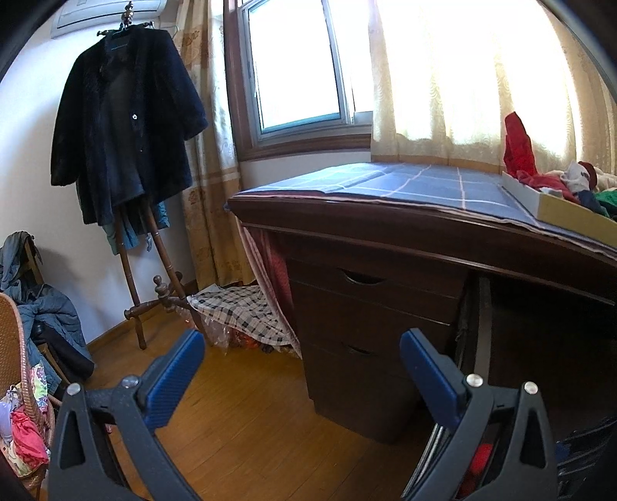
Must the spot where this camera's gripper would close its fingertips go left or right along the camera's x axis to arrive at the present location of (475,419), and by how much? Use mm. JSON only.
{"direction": "right", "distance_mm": 51}

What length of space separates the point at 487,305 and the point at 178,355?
24.1 centimetres

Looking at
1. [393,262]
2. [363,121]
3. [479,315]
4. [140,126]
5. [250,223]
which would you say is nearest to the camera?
[479,315]

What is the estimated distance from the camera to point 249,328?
0.962 m

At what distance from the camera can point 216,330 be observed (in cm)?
101.3

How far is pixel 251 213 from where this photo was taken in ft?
1.215

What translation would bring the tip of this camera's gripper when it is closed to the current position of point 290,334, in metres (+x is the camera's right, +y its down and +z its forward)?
(-0.030, 0.151, 0.466)

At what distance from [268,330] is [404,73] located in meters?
1.090

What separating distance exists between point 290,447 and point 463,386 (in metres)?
0.776

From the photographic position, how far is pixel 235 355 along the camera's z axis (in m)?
1.009

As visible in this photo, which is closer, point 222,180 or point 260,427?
point 260,427

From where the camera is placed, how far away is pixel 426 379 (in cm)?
7.7

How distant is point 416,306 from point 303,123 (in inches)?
38.67

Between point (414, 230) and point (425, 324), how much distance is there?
159mm

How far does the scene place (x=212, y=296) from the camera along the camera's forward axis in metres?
1.253

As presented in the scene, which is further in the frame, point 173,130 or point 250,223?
point 173,130

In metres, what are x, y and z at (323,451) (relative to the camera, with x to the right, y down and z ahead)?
(0.069, 0.597, 0.571)

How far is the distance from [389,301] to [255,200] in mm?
251

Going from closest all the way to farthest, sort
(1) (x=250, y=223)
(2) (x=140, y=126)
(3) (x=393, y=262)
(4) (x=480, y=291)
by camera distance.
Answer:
1. (4) (x=480, y=291)
2. (3) (x=393, y=262)
3. (1) (x=250, y=223)
4. (2) (x=140, y=126)

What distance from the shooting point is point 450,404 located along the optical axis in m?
0.057

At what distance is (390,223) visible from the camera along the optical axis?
234 mm

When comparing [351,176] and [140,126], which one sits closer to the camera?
[351,176]

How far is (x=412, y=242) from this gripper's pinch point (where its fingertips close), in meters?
0.165

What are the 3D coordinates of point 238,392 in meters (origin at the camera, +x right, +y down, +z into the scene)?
(-0.249, 0.513, 0.814)

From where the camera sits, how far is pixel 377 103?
625 millimetres

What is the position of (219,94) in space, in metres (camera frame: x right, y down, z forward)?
(-0.435, -0.904, 0.967)

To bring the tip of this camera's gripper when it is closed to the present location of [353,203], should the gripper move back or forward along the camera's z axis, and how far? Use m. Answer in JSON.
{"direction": "forward", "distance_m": 0.121}
